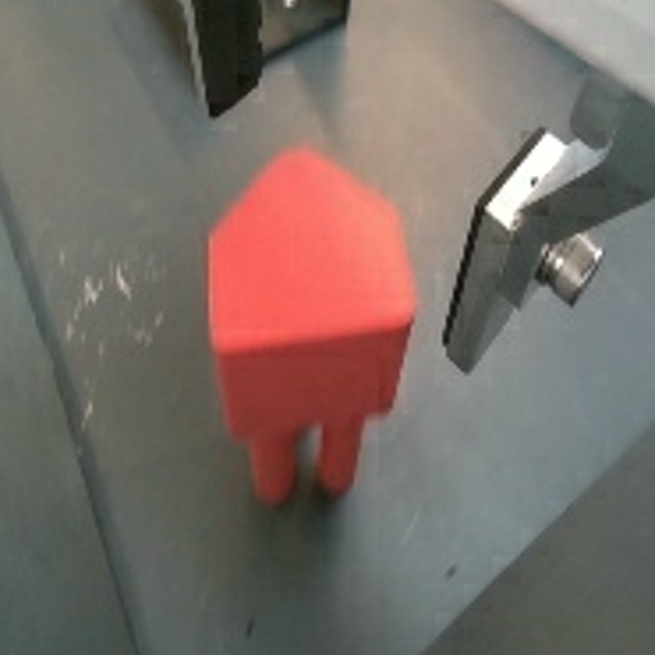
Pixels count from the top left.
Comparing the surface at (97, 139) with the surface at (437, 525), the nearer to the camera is the surface at (437, 525).
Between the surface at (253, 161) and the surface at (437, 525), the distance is 17cm.
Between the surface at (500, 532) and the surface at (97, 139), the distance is 26cm.
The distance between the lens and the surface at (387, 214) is 15cm.
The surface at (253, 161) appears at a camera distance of 30cm.
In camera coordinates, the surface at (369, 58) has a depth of 34cm.
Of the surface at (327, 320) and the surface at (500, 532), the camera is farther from the surface at (500, 532).
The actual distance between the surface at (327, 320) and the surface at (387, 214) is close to 3cm.
